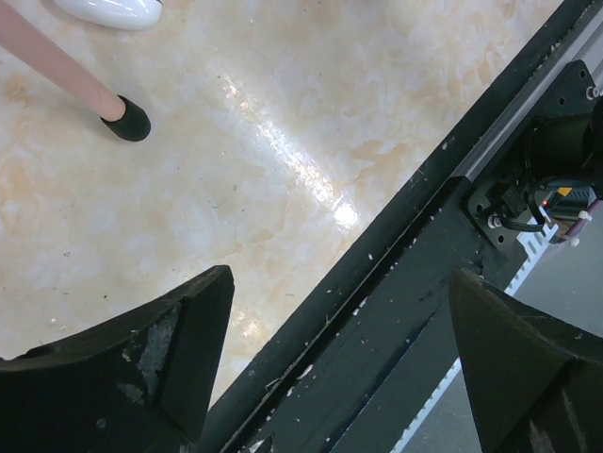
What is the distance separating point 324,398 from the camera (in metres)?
0.315

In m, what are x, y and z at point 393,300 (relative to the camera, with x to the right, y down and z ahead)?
(0.076, 0.061, 0.328)

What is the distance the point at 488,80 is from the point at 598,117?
94 mm

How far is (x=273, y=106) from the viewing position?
0.904ft

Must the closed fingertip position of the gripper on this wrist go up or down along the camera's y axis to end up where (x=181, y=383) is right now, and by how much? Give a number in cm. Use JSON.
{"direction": "down", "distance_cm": 2.1}

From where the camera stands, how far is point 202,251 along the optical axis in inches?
10.62

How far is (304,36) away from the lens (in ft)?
0.910

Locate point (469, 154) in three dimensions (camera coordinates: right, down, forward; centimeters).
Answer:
(14.9, -6.4, 34.8)

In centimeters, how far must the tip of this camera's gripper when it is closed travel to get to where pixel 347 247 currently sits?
16.2

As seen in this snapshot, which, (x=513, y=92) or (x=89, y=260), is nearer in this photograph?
(x=89, y=260)

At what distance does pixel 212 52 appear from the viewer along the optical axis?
25.8 cm

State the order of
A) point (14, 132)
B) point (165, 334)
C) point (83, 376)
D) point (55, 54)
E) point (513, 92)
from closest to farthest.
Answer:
1. point (83, 376)
2. point (165, 334)
3. point (55, 54)
4. point (14, 132)
5. point (513, 92)

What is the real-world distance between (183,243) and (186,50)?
0.388ft

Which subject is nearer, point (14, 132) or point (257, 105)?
point (14, 132)

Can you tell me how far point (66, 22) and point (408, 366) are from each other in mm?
333

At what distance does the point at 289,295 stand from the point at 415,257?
11.1 centimetres

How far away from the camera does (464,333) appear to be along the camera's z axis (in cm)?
12.1

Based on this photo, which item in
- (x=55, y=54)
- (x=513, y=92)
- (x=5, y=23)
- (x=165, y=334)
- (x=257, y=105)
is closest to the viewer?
(x=165, y=334)

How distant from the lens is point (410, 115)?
316mm

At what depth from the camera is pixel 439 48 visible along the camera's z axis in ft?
1.046

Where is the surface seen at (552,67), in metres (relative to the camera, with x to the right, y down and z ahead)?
(0.241, -0.152, 0.367)

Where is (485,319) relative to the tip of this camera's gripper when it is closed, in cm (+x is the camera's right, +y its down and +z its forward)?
(3.6, 0.6, -4.4)

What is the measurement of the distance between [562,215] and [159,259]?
37.3 cm

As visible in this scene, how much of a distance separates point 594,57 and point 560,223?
173 mm

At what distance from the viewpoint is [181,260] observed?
266mm

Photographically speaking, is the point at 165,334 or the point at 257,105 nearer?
the point at 165,334

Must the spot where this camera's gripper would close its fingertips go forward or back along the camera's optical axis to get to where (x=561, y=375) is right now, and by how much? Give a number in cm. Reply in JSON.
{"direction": "back", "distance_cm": 8.0}
